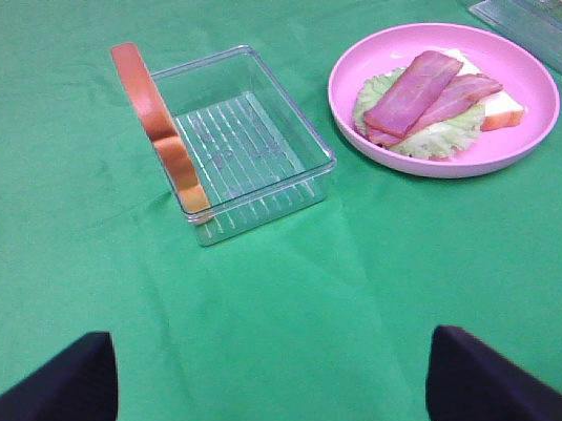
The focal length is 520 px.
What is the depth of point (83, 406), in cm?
10.0
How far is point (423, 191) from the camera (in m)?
0.458
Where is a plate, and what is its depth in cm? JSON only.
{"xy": [390, 49], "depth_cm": 56.0}
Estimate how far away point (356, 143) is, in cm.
47.3
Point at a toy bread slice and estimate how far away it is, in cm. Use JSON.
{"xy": [157, 120], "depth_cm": 36.5}
